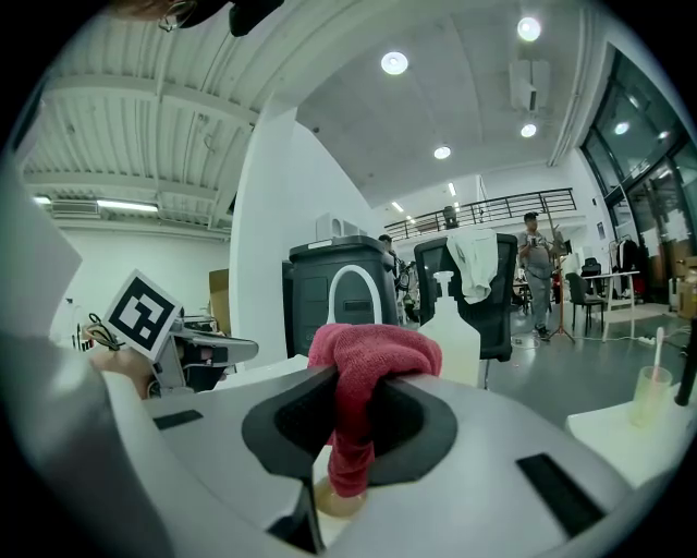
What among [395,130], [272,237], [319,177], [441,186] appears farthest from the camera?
[441,186]

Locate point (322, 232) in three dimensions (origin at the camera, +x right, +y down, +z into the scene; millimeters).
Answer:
(-404, -681, 2218)

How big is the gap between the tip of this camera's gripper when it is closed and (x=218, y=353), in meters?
0.17

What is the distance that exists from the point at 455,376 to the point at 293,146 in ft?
9.85

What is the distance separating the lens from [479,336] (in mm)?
202

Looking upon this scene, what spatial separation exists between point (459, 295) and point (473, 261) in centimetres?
24.0

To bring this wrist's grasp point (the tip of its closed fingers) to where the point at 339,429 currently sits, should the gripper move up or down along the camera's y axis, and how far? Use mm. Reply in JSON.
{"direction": "down", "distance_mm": 45}

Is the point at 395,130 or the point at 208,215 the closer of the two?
the point at 208,215

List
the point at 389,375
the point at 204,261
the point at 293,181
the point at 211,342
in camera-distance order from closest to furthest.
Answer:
the point at 389,375, the point at 211,342, the point at 293,181, the point at 204,261

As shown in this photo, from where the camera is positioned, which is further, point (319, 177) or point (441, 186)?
point (441, 186)

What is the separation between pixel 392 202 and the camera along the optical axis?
5.73 metres

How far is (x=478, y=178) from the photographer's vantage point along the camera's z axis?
14.277ft

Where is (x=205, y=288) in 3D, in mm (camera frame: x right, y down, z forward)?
(-2925, 131, 2651)

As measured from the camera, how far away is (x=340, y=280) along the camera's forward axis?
798 mm

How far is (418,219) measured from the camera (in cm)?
568.9

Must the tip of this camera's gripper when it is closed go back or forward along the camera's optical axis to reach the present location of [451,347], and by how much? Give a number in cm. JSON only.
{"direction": "forward", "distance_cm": 10.1}

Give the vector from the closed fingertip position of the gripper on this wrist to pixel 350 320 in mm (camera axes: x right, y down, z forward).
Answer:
(-2, 133, 661)

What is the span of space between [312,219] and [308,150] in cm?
129.4

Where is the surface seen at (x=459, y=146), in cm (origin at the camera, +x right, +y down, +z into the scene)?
(334.8, -423.0, 375.2)

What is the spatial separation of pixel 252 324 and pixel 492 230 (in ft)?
3.94

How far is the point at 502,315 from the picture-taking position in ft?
2.16

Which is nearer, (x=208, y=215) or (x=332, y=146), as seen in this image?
(x=208, y=215)

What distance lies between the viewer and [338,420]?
86 millimetres

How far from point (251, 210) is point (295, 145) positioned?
2167 mm

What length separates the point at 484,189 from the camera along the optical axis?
434.0 centimetres

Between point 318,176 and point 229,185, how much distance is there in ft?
4.52

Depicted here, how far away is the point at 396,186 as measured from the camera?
5.40 metres
